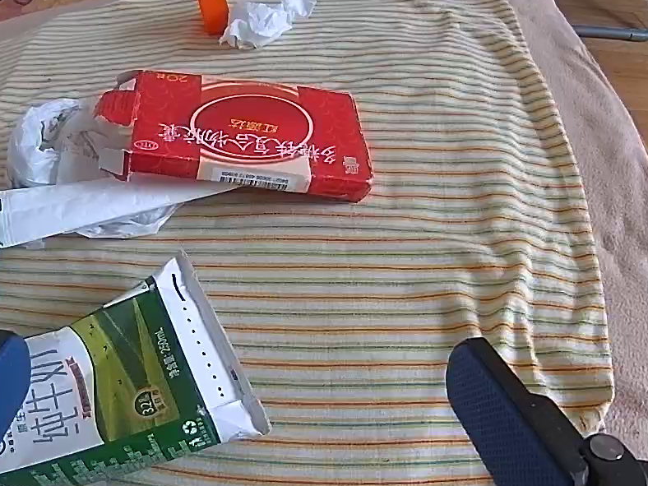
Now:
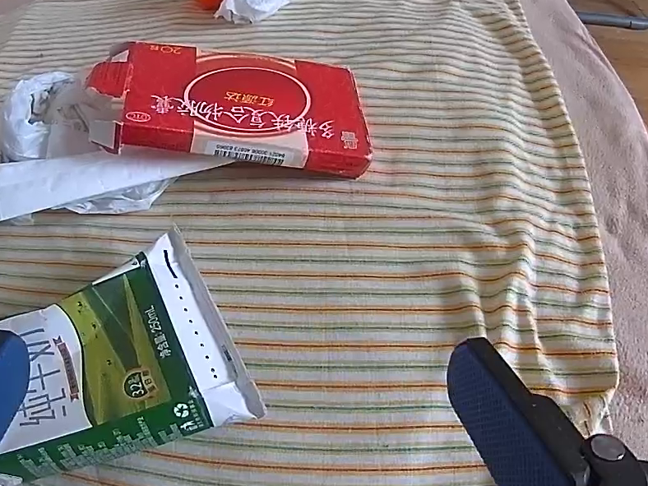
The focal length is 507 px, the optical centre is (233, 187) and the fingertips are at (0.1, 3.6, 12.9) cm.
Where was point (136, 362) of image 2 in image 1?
[146, 381]
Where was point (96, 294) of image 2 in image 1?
[107, 317]
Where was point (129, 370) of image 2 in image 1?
[139, 389]
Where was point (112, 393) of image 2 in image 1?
[123, 411]
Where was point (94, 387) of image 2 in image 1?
[106, 406]
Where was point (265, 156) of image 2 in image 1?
[269, 182]
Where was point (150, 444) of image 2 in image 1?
[159, 460]
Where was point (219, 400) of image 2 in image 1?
[226, 417]
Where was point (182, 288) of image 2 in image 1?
[189, 310]
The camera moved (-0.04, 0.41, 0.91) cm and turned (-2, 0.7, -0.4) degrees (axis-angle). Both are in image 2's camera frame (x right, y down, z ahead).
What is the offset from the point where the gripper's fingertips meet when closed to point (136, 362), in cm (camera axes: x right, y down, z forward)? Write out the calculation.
In image 1: (146, 381)
Lens distortion: too large to triangulate
Depth ≈ 19.9 cm
Right of the camera ≈ -4.1 cm
Down from the camera ≈ 7.3 cm
From the fingertips = (right, down, depth) - fingertips = (-4.1, 7.3, 19.9) - (0.1, 3.6, 12.9) = (-4.2, 3.7, 7.0) cm
Between the fingers? no
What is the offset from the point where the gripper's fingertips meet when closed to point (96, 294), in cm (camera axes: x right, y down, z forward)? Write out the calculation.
In image 1: (107, 317)
Lens distortion: small
Without the rotation = (107, 317) rotated by (2, -0.7, 0.4) degrees = (101, 298)
Disparity in x = 101 - 96 = 5 px, too small to triangulate
Depth ≈ 21.1 cm
Right of the camera ≈ -6.0 cm
Down from the camera ≈ 4.7 cm
From the fingertips = (right, down, depth) - fingertips = (-6.0, 4.7, 21.1) - (0.1, 3.6, 12.9) = (-6.1, 1.1, 8.2) cm
Between the fingers? no
